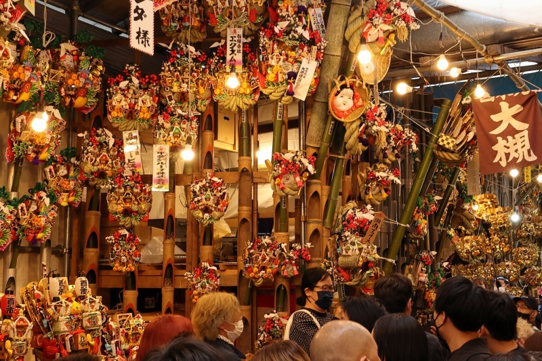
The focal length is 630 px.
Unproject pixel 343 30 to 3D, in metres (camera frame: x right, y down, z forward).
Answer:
(0.82, -1.69, 7.04)

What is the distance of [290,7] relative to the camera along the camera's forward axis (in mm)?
6723

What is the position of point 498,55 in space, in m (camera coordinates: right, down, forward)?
(2.76, -1.51, 7.60)

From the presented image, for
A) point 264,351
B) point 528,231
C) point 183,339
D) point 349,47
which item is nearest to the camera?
point 183,339

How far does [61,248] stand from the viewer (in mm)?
7254

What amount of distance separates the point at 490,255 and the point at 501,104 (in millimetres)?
6668

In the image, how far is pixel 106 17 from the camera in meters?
8.02

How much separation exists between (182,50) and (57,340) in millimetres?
3449

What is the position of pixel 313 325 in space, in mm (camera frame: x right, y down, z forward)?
(283, 968, 4191)

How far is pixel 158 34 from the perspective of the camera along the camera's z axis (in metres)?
8.27

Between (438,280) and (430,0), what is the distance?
14.2 ft

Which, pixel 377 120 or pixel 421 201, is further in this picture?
pixel 421 201

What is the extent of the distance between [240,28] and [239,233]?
2298mm

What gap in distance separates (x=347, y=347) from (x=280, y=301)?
4.32m

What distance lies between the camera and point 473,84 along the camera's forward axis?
9.05 metres

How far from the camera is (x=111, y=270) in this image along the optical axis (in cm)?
756

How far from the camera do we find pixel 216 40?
755 centimetres

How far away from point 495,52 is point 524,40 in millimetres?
357

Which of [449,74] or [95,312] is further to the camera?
[449,74]

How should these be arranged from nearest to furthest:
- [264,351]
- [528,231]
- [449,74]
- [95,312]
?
[264,351] < [95,312] < [449,74] < [528,231]

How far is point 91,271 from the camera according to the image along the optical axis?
289 inches

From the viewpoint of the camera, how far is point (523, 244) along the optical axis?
1455 cm

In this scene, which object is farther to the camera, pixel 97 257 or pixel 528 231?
pixel 528 231
